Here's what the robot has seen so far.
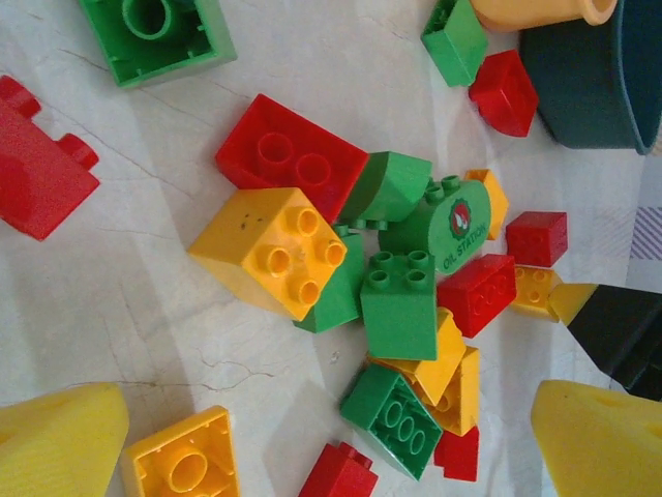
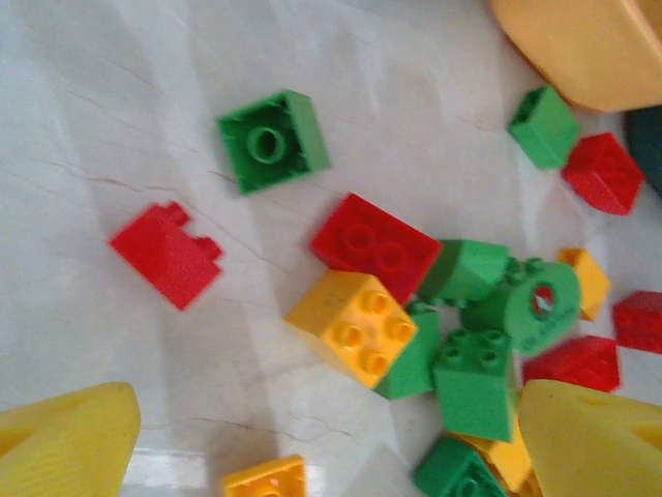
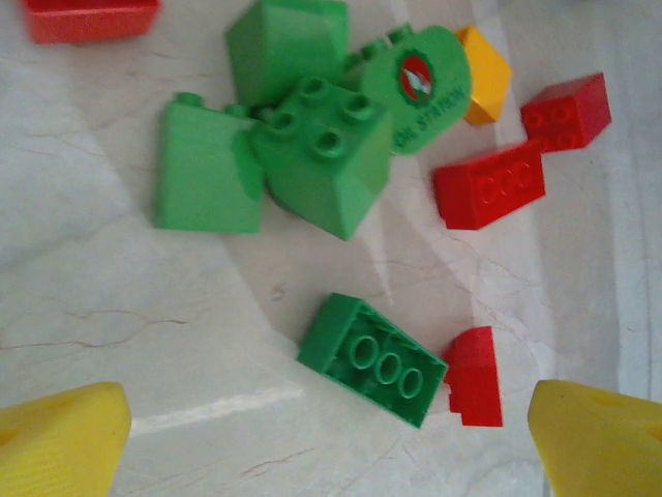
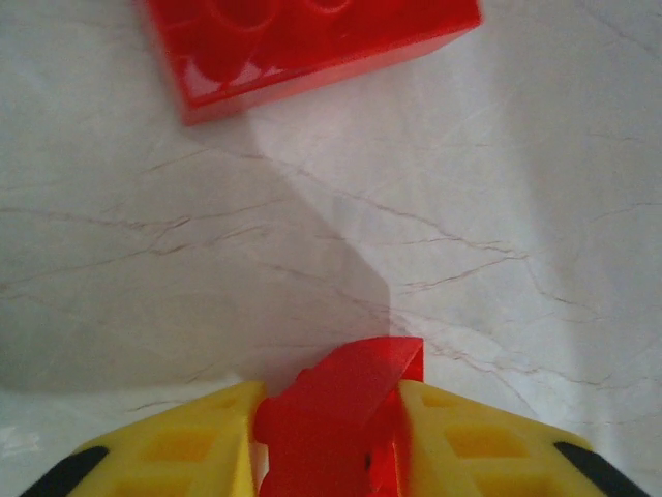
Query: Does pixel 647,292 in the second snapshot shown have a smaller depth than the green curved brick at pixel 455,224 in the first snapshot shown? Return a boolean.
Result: False
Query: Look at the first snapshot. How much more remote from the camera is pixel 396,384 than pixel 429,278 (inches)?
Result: 1.1
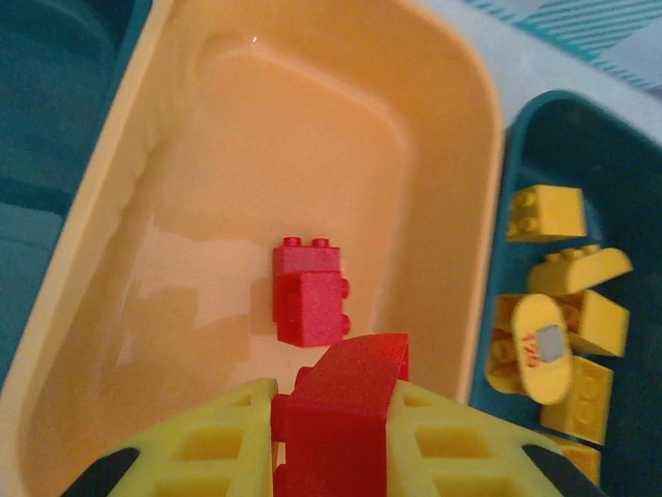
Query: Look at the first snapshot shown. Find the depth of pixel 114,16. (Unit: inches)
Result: 4.5
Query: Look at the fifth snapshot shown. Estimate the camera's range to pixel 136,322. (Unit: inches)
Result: 7.1
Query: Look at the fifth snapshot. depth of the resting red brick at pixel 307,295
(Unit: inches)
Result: 6.5
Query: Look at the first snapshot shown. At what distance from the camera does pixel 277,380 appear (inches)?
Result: 7.0
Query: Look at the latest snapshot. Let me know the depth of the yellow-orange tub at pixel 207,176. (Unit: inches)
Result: 8.0
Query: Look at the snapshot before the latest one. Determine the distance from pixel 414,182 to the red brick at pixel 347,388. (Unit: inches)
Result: 2.2
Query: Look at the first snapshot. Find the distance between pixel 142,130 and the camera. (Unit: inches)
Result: 5.2
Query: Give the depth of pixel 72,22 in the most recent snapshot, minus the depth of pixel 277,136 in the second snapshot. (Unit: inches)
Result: 1.5
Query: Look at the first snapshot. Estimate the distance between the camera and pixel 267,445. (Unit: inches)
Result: 7.0
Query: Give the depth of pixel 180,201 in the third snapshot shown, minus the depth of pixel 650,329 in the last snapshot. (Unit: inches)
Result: -5.5
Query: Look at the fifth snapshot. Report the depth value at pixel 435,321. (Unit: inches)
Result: 7.8
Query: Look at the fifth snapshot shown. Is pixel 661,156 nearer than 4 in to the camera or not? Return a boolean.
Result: False
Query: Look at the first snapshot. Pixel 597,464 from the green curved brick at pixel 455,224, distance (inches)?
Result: 5.6
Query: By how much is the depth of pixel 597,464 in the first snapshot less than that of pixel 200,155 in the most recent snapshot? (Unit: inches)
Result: 5.1
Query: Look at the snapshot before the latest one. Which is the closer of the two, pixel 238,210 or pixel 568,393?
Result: pixel 238,210
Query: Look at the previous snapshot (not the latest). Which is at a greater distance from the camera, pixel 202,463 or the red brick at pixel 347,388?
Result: red brick at pixel 347,388
